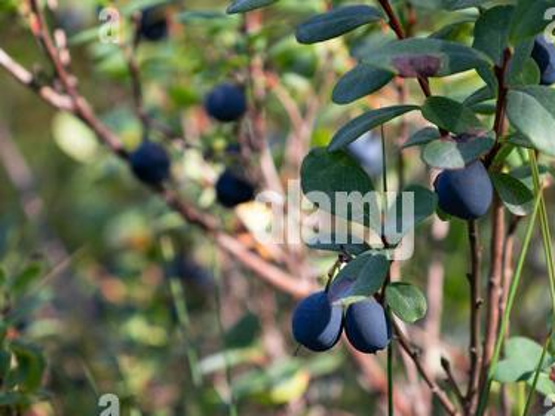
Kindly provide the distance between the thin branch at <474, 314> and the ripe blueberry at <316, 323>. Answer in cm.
4.7 cm
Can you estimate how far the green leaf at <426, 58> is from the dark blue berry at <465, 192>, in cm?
2.5 cm
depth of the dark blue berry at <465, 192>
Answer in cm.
27.4 cm
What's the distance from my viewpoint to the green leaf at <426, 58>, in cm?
27.2 cm
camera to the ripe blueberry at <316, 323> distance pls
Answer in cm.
29.2 cm
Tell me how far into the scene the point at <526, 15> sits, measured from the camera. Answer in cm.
26.9 cm
